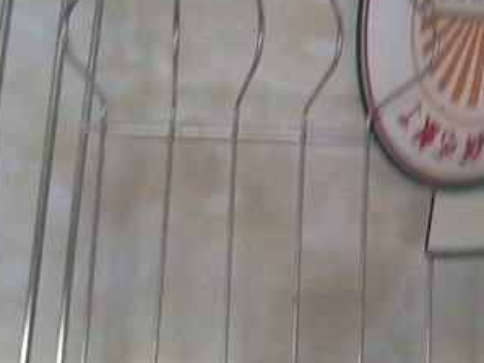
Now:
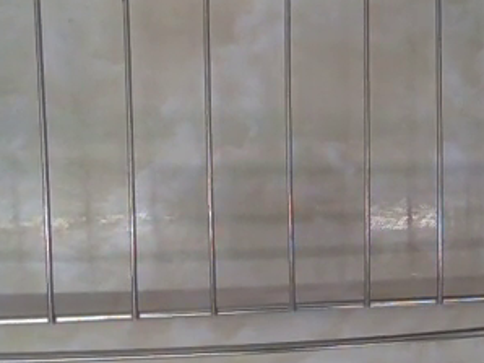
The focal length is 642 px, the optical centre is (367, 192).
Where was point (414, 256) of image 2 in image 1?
out of view
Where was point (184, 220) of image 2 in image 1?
out of view
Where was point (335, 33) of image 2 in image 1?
[466, 318]
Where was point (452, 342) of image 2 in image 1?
out of view
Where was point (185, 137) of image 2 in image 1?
out of view
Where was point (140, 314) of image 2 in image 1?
out of view
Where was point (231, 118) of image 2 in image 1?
out of view
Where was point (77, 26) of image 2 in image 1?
[251, 312]
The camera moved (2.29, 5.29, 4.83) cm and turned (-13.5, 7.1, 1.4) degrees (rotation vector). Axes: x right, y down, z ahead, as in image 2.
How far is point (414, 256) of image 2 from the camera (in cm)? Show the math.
In image 1: out of view, so can't triangulate
Estimated depth ≈ 28.3 cm
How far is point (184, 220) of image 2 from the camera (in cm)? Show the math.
In image 1: out of view, so can't triangulate
Estimated depth ≈ 26.6 cm
